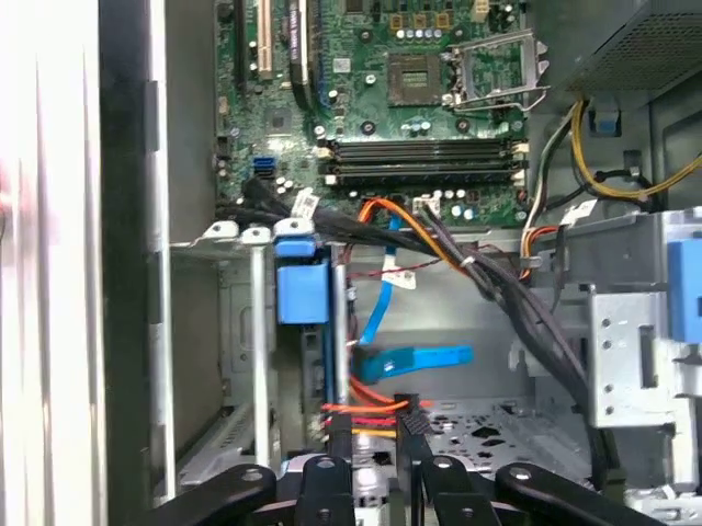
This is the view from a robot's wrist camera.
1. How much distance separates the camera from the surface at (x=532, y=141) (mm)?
Around 352mm.
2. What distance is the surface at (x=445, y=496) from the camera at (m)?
Around 0.094m.
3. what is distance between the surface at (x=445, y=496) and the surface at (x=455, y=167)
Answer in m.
Around 0.274m.
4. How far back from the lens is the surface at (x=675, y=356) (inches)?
Around 7.7in.
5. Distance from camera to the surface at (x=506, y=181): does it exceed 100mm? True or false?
True.
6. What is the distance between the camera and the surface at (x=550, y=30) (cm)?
Around 31.2cm.
